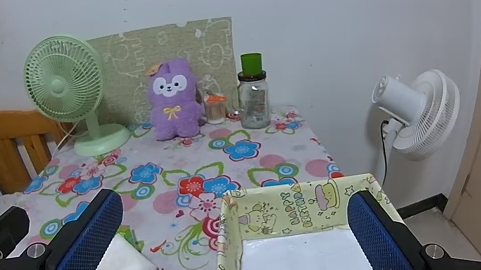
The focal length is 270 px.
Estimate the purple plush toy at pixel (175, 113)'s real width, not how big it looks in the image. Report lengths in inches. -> It's about 4.8 in across.
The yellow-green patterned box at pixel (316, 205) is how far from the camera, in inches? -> Somewhere near 12.9 in.
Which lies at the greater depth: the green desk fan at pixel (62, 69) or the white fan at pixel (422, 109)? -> The more distant is the white fan.
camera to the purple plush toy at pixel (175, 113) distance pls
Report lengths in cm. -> Around 67.8 cm.
